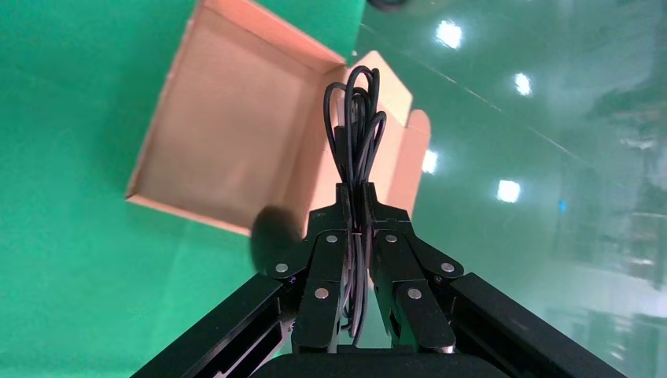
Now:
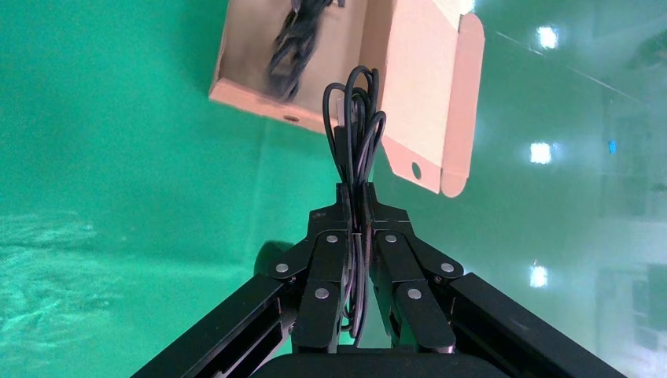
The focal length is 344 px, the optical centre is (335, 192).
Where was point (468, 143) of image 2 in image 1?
hidden
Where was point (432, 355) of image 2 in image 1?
on the gripper
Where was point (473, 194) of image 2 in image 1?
hidden
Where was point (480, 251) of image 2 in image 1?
hidden
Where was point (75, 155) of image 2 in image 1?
out of view
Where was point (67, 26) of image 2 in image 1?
out of view
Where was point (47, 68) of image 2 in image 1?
out of view
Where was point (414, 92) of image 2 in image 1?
hidden
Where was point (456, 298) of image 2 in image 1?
on the gripper
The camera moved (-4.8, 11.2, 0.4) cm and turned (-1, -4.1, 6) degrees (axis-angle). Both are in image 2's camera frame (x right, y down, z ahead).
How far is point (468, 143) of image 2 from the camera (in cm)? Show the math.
Same point in image 1: hidden, so can't triangulate
Depth by eye ≈ 49.8 cm
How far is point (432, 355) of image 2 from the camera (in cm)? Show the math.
Same point in image 1: it moves with the camera, so can't triangulate
Depth by eye ≈ 6.7 cm
